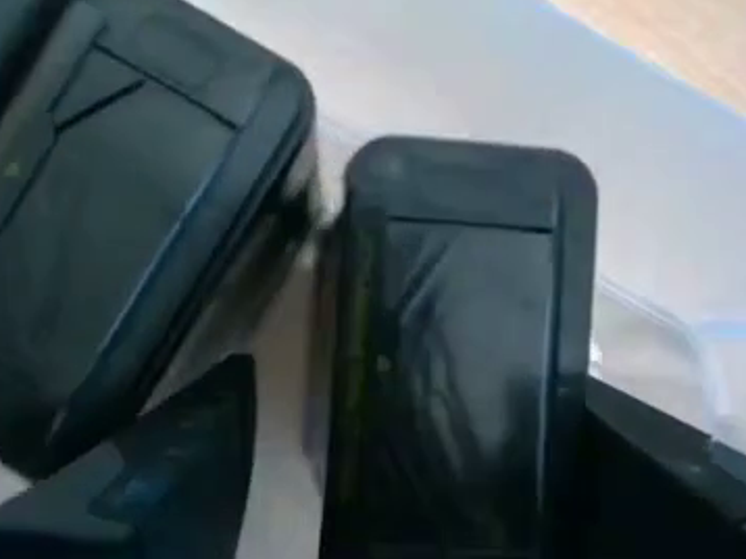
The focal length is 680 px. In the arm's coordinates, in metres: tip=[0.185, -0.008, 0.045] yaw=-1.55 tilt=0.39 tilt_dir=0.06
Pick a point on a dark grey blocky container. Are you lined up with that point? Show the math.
Dark grey blocky container: at (457, 386)
Going straight down, the gripper lands at: (399, 386)
Offset right in the image ≈ 0.005 m
Offset up in the image ≈ 0.003 m
Image right, in the arm's axes = (cos(yaw), sin(yaw)) = (cos(-1.55), sin(-1.55)) = (0.021, -1.000)
Image up, in the arm's axes = (-sin(yaw), cos(yaw)) = (1.000, 0.021)
Move = offset right × image right + offset up × image up = 0.005 × (0.021, -1.000) + 0.003 × (1.000, 0.021) = (0.003, -0.005) m
New position = tip + move = (0.185, -0.008) + (0.003, -0.005) = (0.188, -0.013) m
Length of the move = √(0.003² + (-0.005)²) = 0.006 m
Lined up (within 0.02 m)? 0.006 < 0.02, so yes
